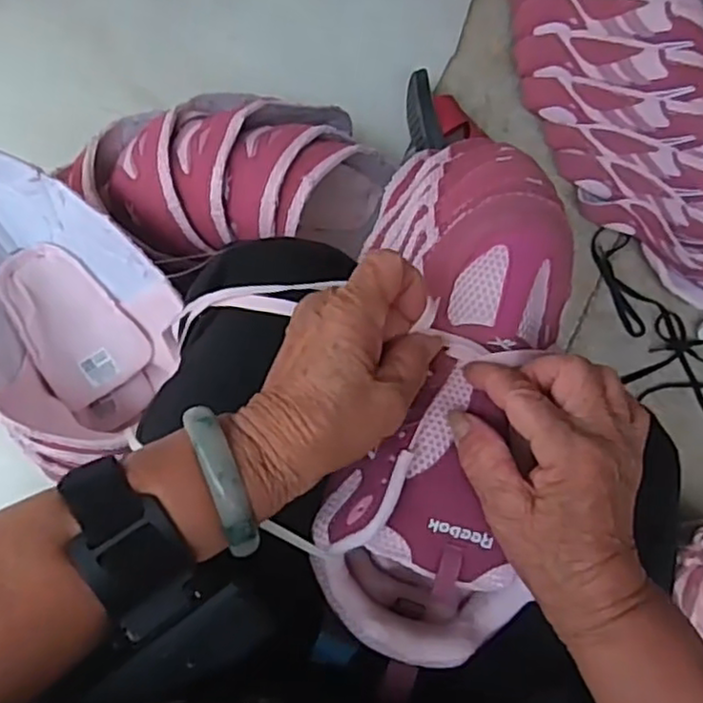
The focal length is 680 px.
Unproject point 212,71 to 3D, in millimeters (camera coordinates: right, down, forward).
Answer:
(-167, -340, 833)

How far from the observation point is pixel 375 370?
299 mm

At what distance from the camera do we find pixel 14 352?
0.53 metres

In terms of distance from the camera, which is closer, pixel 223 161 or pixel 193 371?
pixel 193 371

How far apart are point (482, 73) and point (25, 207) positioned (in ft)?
1.82

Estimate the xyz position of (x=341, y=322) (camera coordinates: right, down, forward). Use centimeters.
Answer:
(-0.4, -1.2, 29.3)

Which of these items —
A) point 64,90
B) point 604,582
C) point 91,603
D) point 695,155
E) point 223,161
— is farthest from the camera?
point 64,90

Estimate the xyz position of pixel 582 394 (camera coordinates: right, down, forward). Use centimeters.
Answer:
(10.7, 2.0, 31.0)

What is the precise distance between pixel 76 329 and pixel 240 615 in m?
0.36

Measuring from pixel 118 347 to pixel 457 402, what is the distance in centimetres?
33.9

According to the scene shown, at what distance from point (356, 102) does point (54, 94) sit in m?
0.35

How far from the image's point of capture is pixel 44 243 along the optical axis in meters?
0.55

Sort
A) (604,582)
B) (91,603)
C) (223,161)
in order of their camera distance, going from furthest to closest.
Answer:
(223,161) → (604,582) → (91,603)

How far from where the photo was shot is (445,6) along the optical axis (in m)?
0.81

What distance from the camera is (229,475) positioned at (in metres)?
0.27

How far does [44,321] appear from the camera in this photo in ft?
1.82

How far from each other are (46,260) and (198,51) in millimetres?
399

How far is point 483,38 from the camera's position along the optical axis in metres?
0.83

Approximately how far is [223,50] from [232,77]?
32mm

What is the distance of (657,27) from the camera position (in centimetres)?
69.7

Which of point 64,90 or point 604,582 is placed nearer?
point 604,582

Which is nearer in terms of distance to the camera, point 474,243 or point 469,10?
point 474,243

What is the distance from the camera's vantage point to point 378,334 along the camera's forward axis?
0.30m
